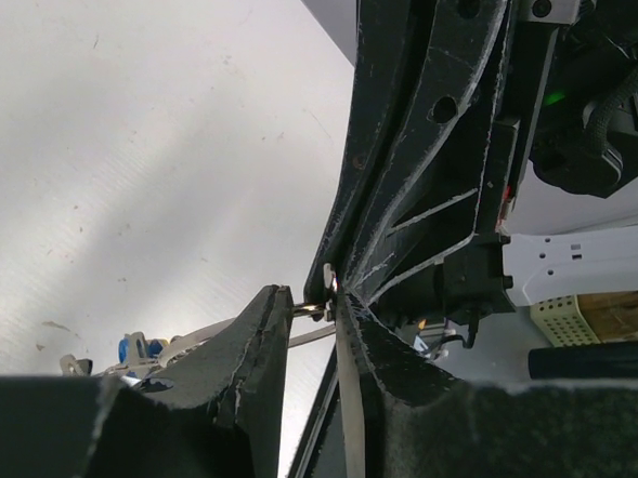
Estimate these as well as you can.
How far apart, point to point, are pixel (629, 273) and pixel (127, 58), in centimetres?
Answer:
~48.8 cm
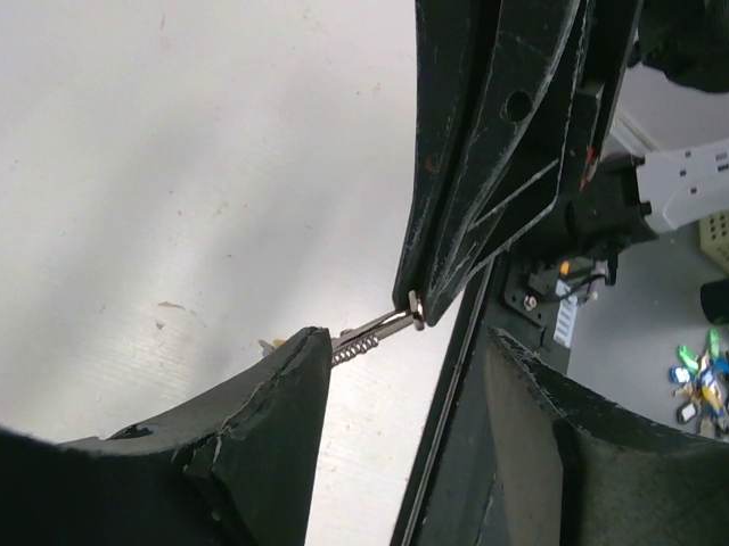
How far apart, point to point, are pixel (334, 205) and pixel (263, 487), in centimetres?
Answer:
~37.3 cm
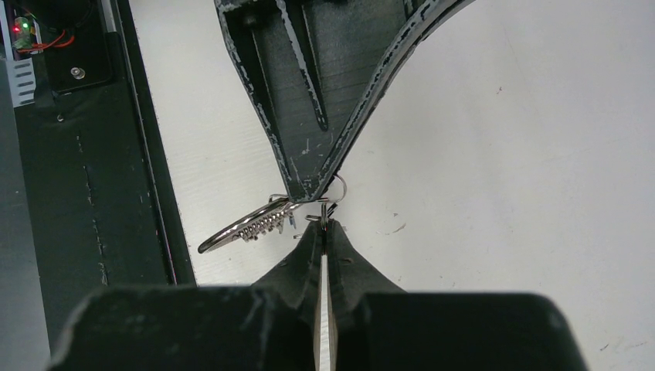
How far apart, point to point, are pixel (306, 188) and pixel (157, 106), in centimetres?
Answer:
~32.6 cm
